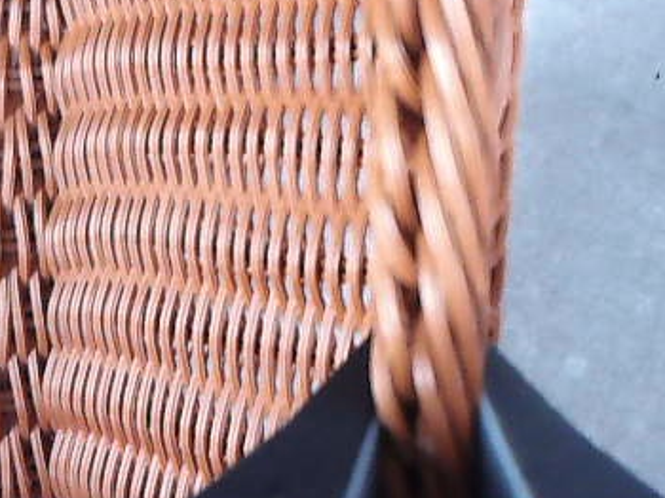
Operator: Depth estimate for the wicker basket at pixel (x=194, y=109), please.
Robot: 0.190 metres
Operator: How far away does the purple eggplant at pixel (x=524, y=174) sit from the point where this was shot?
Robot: The camera can't see the purple eggplant from here.
Operator: what is distance of point (x=196, y=198) to the camera
Robot: 0.189 metres
Operator: distance point (x=126, y=373) and point (x=21, y=483)
Robot: 0.050 metres
